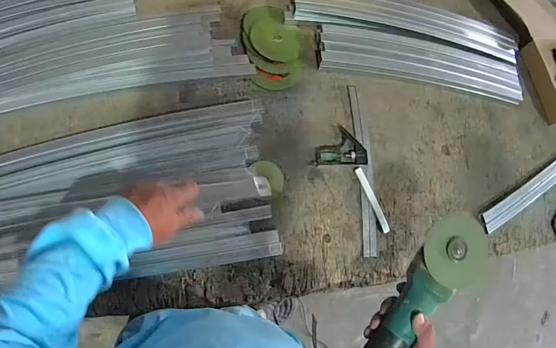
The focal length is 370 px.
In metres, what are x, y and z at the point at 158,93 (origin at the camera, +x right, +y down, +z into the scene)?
(-0.207, -0.147, 0.627)

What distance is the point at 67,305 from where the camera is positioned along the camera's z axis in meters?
0.319

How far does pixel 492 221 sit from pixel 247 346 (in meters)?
0.569

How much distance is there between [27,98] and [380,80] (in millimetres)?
664

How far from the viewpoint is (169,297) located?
1.832ft

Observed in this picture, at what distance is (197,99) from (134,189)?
0.803ft

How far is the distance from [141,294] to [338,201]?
1.201ft

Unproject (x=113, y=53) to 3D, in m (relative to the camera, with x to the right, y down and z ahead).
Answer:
(-0.282, -0.226, 0.599)

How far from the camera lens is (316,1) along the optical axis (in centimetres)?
67.9

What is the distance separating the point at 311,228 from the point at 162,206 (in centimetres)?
27.4

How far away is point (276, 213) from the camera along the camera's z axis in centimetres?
61.4

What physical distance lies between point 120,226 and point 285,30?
1.602ft

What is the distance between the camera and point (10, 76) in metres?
0.547

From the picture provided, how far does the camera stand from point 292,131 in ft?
2.131

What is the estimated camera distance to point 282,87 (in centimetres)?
66.0

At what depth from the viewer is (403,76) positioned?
27.40 inches

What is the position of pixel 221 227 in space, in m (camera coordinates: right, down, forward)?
(-0.090, 0.085, 0.580)

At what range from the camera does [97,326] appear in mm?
1119
